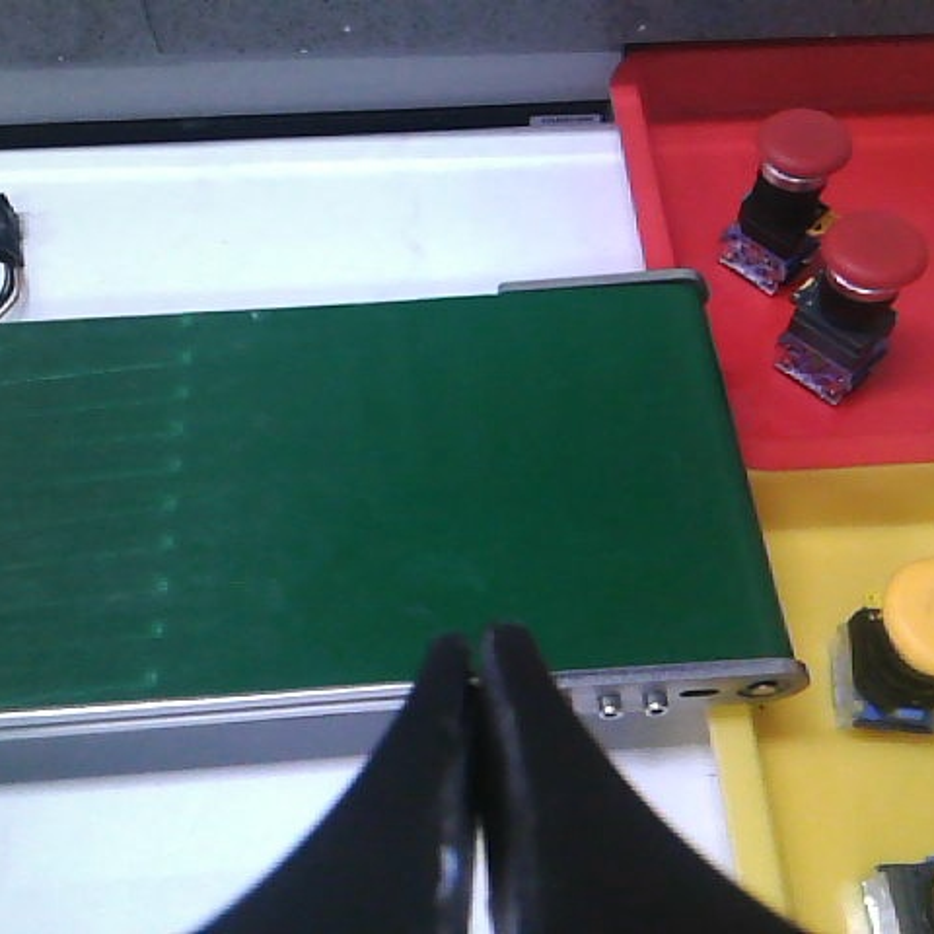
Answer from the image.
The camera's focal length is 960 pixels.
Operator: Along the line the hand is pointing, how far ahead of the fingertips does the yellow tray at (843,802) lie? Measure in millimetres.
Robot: 165
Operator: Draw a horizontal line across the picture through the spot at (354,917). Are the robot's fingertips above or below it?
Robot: above
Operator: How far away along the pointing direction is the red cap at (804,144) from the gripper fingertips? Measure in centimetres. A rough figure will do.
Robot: 31
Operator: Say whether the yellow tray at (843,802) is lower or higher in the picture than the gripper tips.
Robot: lower
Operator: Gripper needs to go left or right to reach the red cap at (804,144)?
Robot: right
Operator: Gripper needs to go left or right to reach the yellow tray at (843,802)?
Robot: right
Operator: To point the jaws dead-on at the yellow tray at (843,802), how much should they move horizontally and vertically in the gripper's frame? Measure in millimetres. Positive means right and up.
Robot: 121, -156
